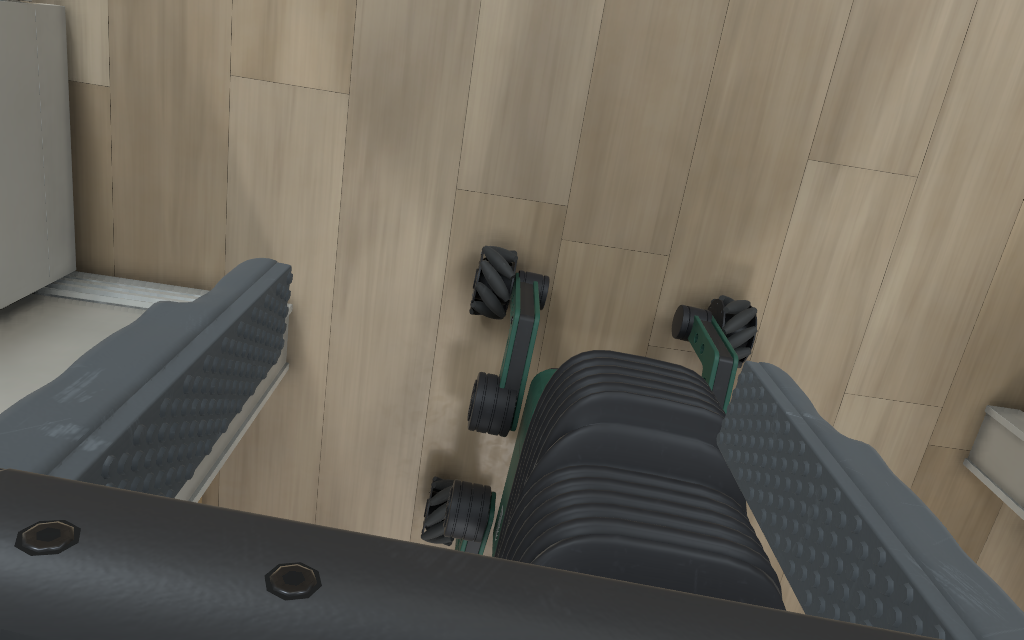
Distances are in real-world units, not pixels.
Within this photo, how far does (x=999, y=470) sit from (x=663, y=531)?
944mm

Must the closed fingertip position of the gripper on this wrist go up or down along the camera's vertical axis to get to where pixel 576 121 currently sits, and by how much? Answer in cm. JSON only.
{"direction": "up", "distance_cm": 33.3}

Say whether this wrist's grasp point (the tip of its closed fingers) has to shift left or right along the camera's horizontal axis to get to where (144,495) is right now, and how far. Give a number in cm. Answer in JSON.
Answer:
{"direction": "left", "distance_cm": 3.5}

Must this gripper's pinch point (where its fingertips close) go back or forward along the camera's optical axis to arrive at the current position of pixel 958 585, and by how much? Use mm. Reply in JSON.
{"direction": "back", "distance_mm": 78}

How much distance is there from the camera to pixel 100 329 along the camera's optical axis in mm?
1150

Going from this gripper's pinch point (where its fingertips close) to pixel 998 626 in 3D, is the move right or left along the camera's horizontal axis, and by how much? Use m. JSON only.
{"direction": "right", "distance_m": 0.065}

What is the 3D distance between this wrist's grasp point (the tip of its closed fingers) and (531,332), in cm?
92.2

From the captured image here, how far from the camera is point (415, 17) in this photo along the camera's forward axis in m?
1.176

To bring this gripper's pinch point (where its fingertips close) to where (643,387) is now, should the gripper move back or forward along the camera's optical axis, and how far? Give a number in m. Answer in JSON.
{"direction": "forward", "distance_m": 0.715}

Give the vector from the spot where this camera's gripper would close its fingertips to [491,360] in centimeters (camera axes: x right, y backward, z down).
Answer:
(-3.8, -119.0, 6.5)

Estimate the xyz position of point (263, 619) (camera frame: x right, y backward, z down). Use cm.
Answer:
(-2.0, -6.1, 2.4)

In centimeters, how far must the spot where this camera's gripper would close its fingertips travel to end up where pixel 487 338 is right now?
117.6

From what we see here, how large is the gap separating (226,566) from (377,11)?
4.035ft

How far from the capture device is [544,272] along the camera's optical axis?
1318 mm

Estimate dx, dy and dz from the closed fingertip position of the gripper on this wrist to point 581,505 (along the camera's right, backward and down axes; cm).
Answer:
(7.1, -59.5, 18.2)

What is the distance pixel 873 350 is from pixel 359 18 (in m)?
1.055

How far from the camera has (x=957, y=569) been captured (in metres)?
0.113

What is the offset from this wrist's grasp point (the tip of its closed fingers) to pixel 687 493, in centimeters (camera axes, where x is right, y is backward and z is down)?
(19.4, -65.1, 18.3)

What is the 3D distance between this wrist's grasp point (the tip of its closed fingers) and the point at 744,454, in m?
0.059

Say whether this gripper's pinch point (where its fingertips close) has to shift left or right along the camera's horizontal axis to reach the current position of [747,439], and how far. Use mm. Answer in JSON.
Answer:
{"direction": "right", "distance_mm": 54}
